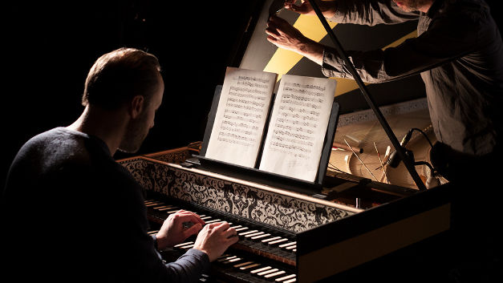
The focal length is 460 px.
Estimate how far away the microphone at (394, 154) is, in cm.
206.4
